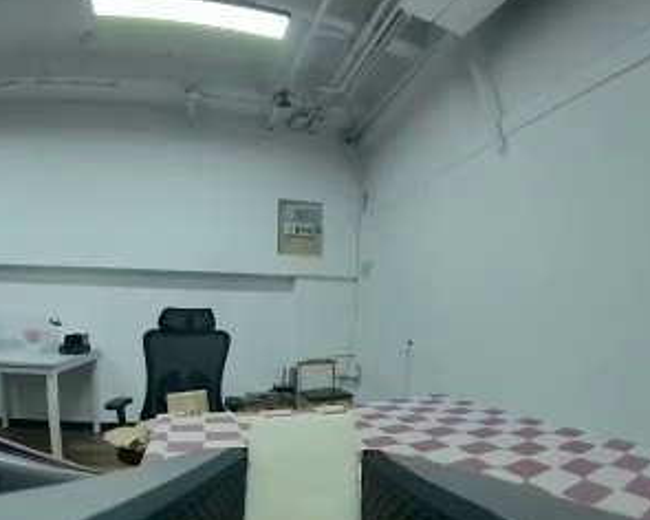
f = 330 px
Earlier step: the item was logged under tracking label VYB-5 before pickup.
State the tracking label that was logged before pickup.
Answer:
The tracking label logged before pickup was VYB-5.
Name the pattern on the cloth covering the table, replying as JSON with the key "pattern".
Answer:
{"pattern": "checkered"}
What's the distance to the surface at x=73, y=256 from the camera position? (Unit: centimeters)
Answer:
About 249 cm.
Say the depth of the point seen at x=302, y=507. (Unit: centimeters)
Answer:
About 8 cm.
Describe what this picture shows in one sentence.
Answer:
A gripper holds a pale, flat-sided object near a covered table in a white-walled room with a black office chair, a white desk and exposed ceiling pipes.
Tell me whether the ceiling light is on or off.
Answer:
On
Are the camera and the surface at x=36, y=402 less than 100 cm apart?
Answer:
No.
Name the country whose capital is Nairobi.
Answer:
Kenya
